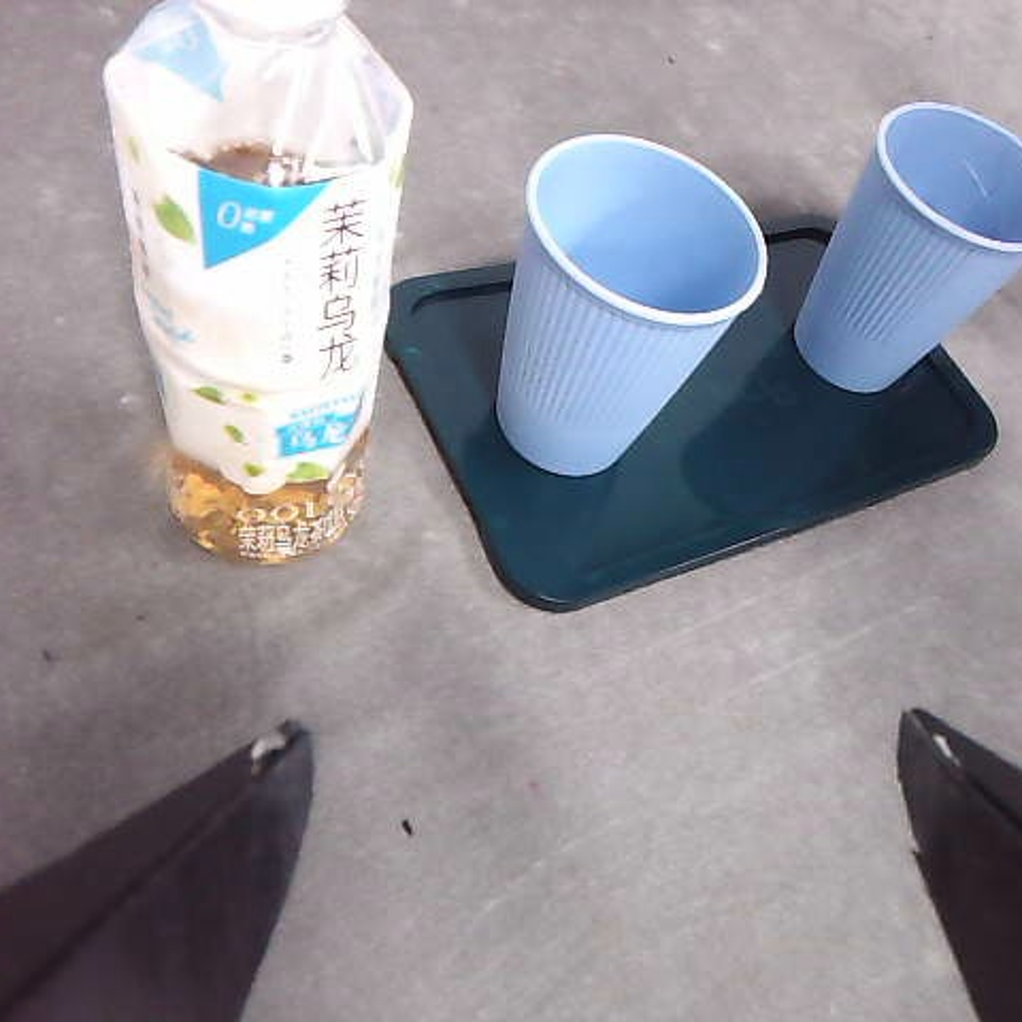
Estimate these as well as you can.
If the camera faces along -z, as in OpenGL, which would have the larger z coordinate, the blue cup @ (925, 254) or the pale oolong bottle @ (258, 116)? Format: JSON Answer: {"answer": "the pale oolong bottle"}
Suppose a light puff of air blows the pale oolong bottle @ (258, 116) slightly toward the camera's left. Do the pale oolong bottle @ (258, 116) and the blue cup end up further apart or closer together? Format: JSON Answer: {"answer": "further apart"}
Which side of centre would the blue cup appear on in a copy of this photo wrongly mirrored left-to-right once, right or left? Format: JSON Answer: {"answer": "left"}
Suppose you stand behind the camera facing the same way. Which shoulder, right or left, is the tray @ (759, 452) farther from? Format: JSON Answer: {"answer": "left"}
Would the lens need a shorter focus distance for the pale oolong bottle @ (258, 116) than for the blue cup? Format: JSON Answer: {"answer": "yes"}
